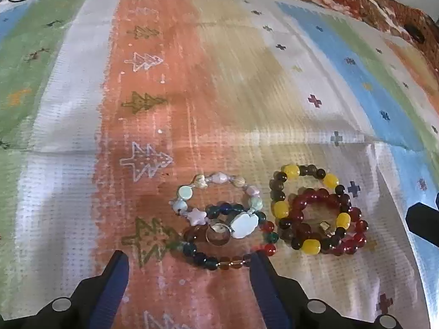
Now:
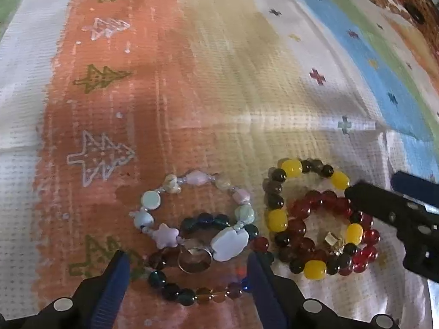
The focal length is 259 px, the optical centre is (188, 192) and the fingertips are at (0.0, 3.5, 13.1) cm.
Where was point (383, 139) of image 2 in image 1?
[371, 149]
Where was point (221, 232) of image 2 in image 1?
[238, 216]
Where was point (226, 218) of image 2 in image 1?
[241, 207]
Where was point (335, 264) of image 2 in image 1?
[328, 243]
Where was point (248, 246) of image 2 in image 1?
[258, 227]
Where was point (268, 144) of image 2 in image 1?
[273, 154]
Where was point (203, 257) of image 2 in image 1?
[225, 235]
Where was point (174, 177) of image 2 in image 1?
[202, 177]
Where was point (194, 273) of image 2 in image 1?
[218, 246]
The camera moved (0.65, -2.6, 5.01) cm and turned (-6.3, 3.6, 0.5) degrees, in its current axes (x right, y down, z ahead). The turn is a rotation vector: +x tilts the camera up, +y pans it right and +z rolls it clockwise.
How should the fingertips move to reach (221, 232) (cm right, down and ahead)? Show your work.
In image 1: (238, 216)
Lens distortion: small
Corrected for the turn = (238, 216) rotated by (6.3, -3.6, -0.5) degrees = (221, 187)
Parallax in y = 187 - 232 = -45 px
Pixels from centre = 187 - 192 = -5 px
Depth = (focal length * move down - pixels from centre * move ahead) / parallax = (259 * (-2.6) - (-5) * 5.01) / (-45) = (-673.4 - (-25.05)) / (-45) = -648.35 / (-45) = 14.4 cm
Right of the camera = (x - centre x) * depth / focal length = (221 - 188) * 14.4 / 259 = 1.8 cm
Down from the camera = (y - centre y) * depth / focal length = (232 - 192) * 14.4 / 259 = 2.2 cm
Offset = (right, down, depth) - fingertips = (1.8, 2.2, 14.4) - (0.0, 3.5, 13.1) = (1.8, -1.3, 1.3) cm
Would the fingertips close on that exact spot? no
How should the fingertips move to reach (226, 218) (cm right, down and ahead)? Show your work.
In image 1: (241, 207)
Lens distortion: small
Corrected for the turn = (241, 207) rotated by (6.3, -3.6, -0.5) degrees = (224, 178)
Parallax in y = 178 - 218 = -40 px
Pixels from centre = 178 - 192 = -14 px
Depth = (focal length * move down - pixels from centre * move ahead) / parallax = (259 * (-2.6) - (-14) * 5.01) / (-40) = (-673.4 - (-70.14)) / (-40) = -603.26 / (-40) = 15.1 cm
Right of the camera = (x - centre x) * depth / focal length = (226 - 188) * 15.1 / 259 = 2.2 cm
Down from the camera = (y - centre y) * depth / focal length = (218 - 192) * 15.1 / 259 = 1.5 cm
Offset = (right, down, depth) - fingertips = (2.2, 1.5, 15.1) - (0.0, 3.5, 13.1) = (2.2, -2.0, 2.0) cm
Would the fingertips close on that exact spot? no
